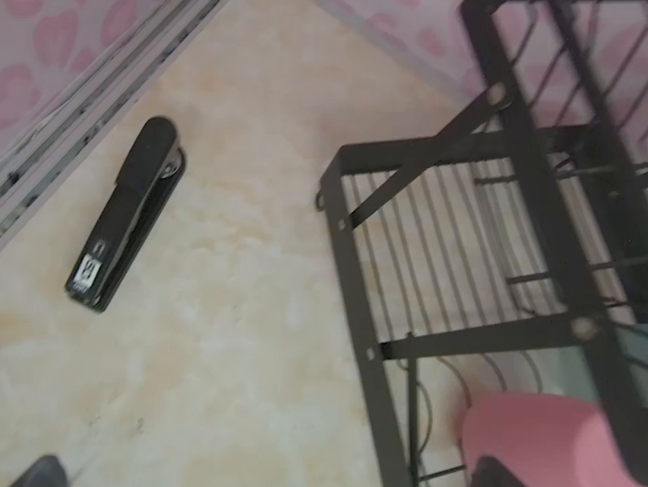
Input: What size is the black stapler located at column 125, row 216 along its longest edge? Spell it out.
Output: fifteen centimetres
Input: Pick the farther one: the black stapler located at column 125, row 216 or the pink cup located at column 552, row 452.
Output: the black stapler
